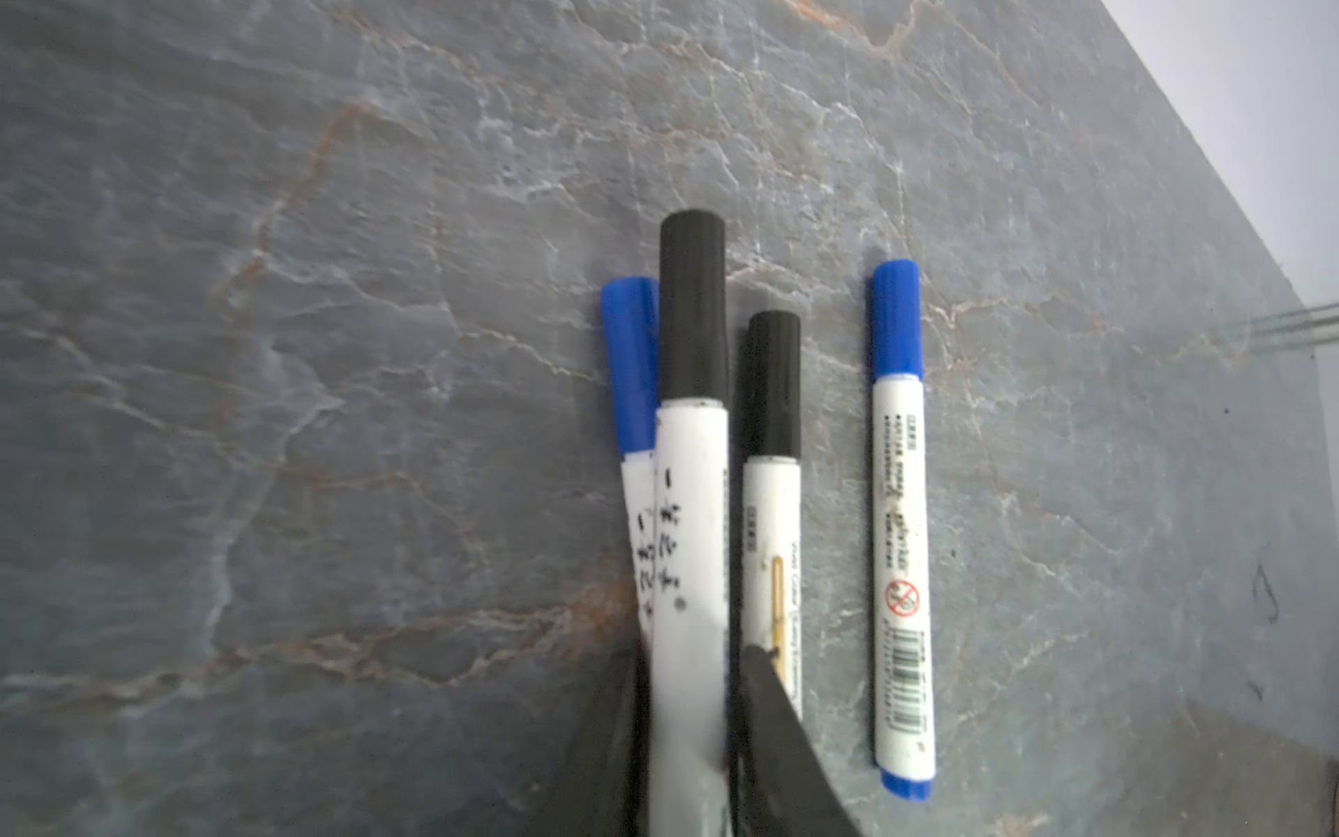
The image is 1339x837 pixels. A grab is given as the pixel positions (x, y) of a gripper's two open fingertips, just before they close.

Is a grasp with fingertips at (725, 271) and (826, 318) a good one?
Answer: No

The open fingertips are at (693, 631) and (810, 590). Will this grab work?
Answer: Yes

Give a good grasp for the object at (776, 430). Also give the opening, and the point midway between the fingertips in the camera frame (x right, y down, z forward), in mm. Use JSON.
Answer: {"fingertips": [[697, 478], [808, 489]], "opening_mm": 34, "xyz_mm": [20, 17, 117]}

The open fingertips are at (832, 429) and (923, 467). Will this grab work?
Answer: Yes

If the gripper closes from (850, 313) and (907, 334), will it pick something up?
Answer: No

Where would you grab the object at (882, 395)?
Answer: [[820, 430], [937, 401]]

